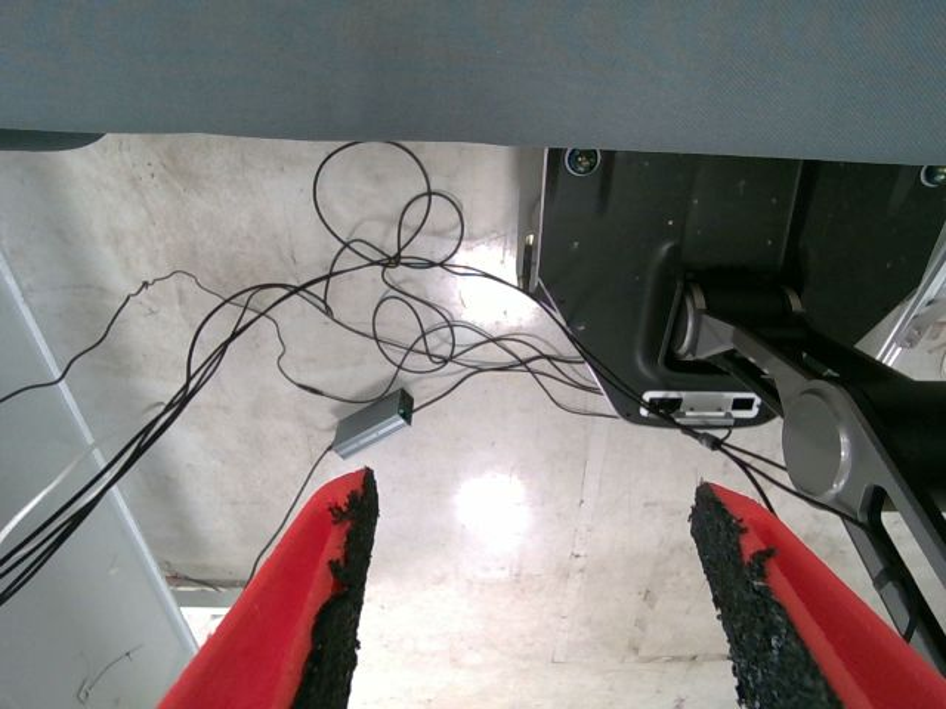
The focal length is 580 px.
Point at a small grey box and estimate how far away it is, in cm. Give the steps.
Pixel: (389, 414)
Opposite edges: (333, 444), (413, 401)
Size in the image = √((413 - 333)² + (444 - 401)²) = 91 px
Real size ≈ 21.9 cm
Depth = focal length · real size / size in the image = 580 · 21.9 / 91 = 139.6 cm
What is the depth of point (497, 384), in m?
1.402
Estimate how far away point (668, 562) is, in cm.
184.1
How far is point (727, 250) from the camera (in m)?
0.898
